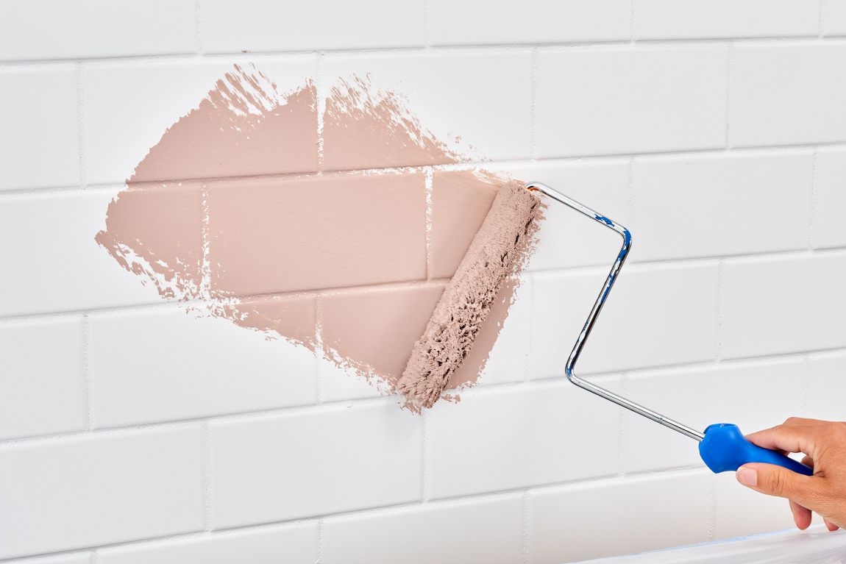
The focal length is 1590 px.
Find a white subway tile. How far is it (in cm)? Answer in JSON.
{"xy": [84, 490], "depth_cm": 103.5}
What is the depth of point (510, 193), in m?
1.081
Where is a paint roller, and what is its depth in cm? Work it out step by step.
Position in the image: (481, 295)
Endpoints: (457, 268), (812, 473)
Span in pixels = √((812 - 457)² + (473 - 268)²) = 410 px
Actual span ≈ 27.8 cm
Depth = focal length · actual span / span in pixels = 1590 · 27.8 / 410 = 107.8 cm
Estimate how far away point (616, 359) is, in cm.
115.2
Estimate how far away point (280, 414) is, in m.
1.072
